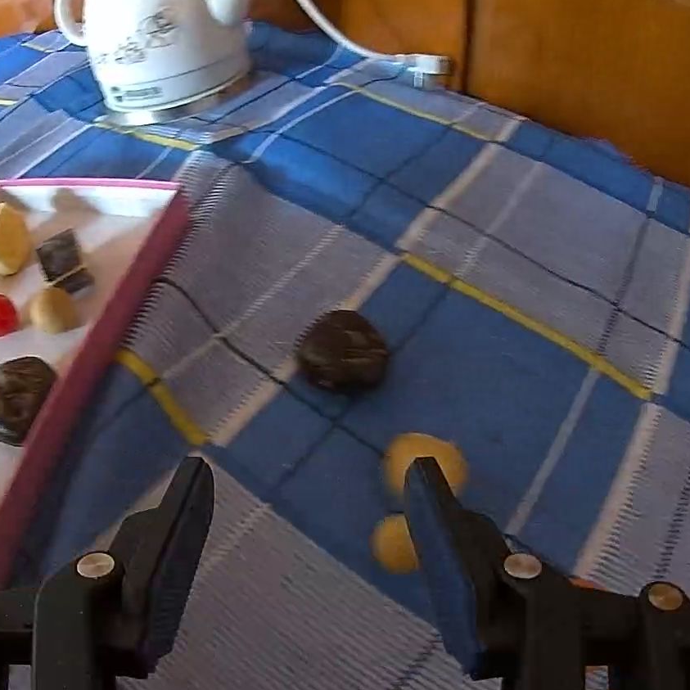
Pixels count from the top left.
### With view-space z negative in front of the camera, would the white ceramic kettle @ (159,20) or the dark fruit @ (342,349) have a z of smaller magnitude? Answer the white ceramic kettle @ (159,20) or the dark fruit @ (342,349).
the dark fruit

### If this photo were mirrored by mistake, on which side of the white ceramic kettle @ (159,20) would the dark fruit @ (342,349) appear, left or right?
left

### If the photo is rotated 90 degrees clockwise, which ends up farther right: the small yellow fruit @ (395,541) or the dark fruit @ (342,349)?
the dark fruit

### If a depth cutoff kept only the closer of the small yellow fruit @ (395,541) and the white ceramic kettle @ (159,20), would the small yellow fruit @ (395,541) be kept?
yes

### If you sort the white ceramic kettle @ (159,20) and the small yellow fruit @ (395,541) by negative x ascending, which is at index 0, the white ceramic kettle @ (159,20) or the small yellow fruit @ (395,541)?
the small yellow fruit

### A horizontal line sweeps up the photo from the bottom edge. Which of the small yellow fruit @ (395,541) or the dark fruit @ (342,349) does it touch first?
the small yellow fruit

